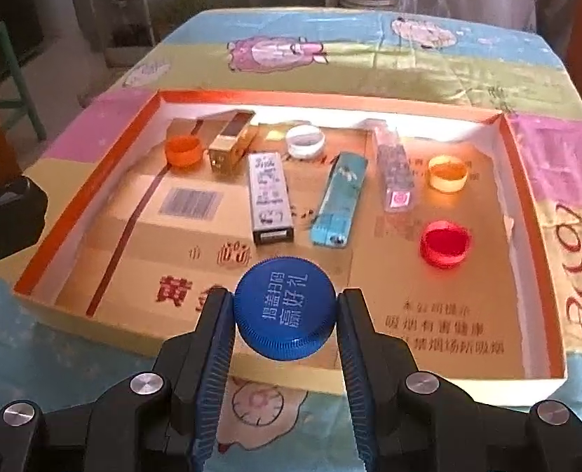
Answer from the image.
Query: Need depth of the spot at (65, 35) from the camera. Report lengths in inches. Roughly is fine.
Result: I'd say 93 inches.
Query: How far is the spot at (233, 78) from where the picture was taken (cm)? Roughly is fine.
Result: Somewhere near 44 centimetres.
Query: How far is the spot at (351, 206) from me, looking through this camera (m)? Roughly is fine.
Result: 0.27 metres.
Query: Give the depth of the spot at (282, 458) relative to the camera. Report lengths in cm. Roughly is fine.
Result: Looks like 19 centimetres.
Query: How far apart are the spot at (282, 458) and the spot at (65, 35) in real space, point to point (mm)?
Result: I get 2993 millimetres.
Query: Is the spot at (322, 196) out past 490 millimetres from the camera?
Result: Nope
